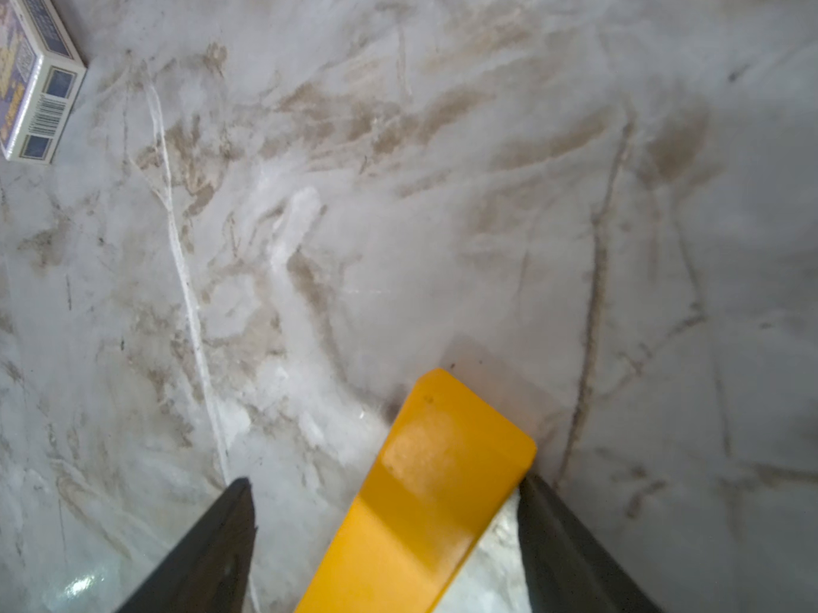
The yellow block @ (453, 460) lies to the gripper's right.
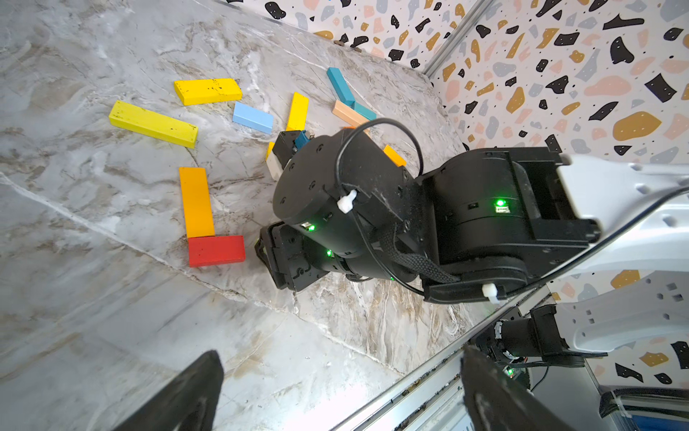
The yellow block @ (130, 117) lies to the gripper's left.
